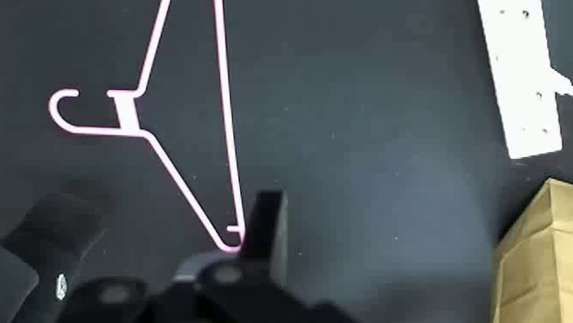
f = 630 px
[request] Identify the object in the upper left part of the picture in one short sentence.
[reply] It is a pink clothes hanger.
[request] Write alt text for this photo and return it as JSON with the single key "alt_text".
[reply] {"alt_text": "A pink clothes hanger on a dark surface, with a white object with holes and a brown paper bag at the right edge and black gripper parts at the bottom."}
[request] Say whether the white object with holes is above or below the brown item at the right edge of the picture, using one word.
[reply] Above
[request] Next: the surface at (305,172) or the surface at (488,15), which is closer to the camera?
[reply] surface at (488,15)
